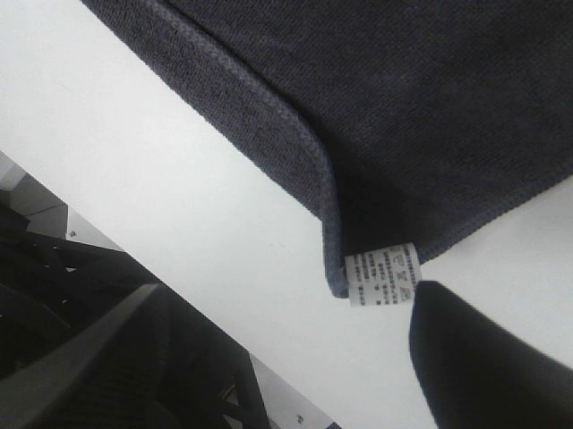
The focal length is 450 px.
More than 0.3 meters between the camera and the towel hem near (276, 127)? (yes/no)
no
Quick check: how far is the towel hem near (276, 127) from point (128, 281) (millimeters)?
341
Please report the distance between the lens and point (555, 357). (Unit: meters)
0.165
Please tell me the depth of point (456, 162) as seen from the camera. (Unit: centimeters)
14.8
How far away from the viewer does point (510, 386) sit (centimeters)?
7.3
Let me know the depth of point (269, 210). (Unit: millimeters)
195
